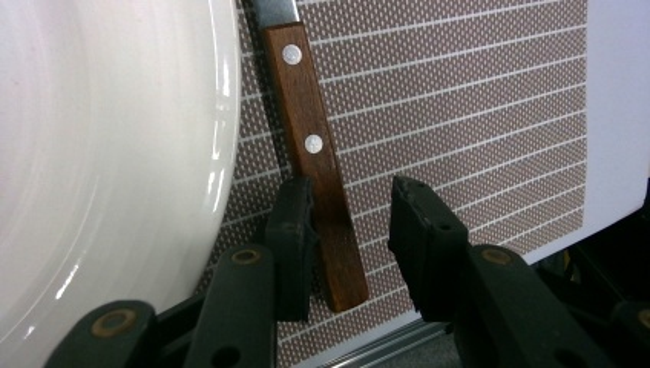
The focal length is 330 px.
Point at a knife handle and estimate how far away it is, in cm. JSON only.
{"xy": [304, 115], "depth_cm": 10.6}
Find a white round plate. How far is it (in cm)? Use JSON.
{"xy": [120, 66], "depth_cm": 7.0}
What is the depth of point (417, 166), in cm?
13.4
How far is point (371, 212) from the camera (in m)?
0.130
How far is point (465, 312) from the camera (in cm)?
7.1
